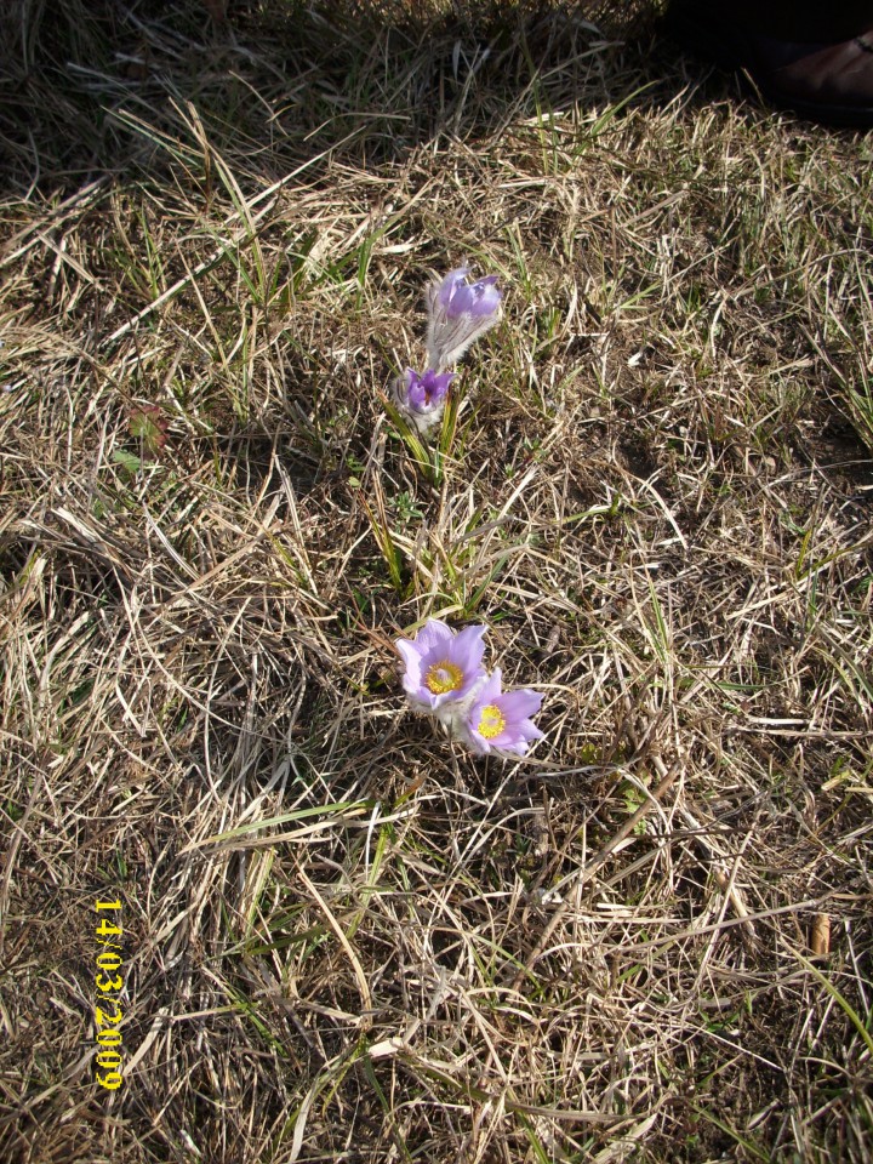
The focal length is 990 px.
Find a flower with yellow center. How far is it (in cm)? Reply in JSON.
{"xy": [443, 668], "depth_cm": 57.0}
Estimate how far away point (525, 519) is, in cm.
64.4
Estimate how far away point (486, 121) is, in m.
0.74
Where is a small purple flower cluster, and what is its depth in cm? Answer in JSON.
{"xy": [446, 341], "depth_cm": 60.6}
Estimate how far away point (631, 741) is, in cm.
59.5
